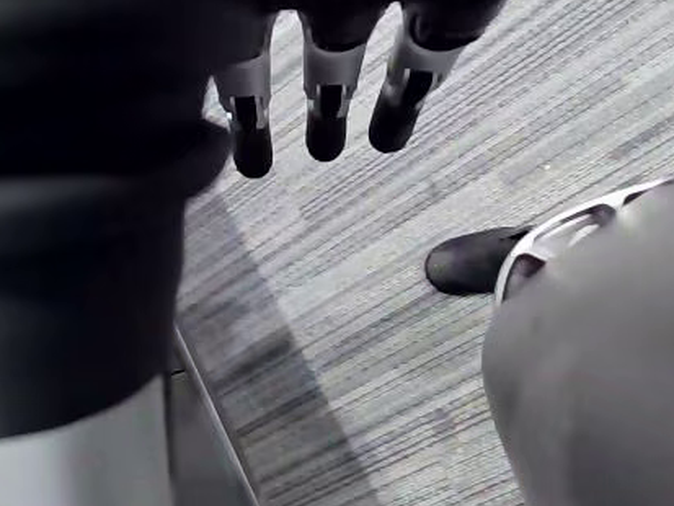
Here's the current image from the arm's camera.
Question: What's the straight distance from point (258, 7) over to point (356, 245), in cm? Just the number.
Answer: 58.8

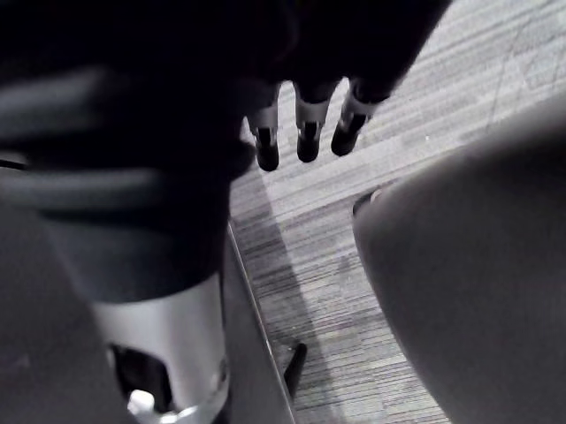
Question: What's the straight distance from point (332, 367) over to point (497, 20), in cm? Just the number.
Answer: 79.7

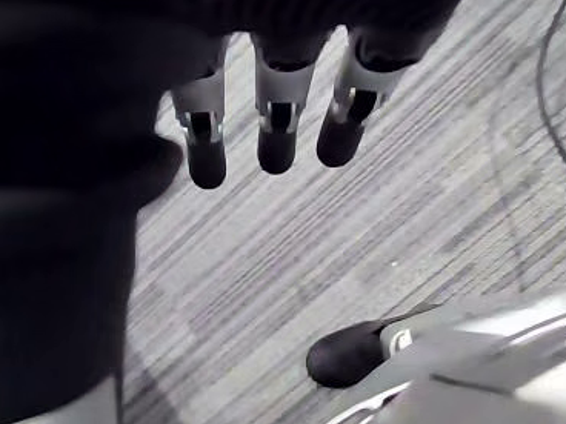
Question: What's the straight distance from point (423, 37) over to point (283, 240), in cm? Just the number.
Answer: 55.4

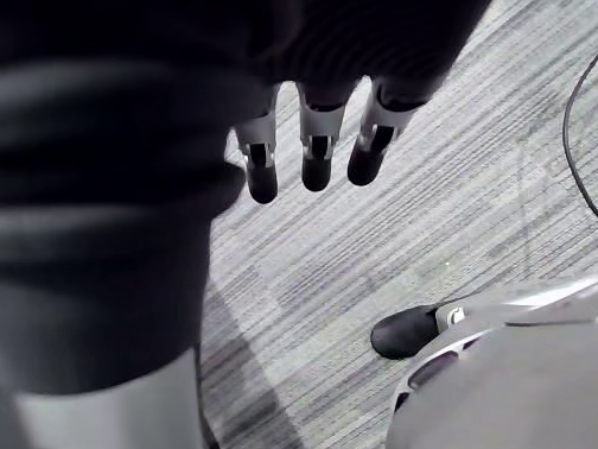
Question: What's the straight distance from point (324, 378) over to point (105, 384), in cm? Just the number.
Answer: 59.5

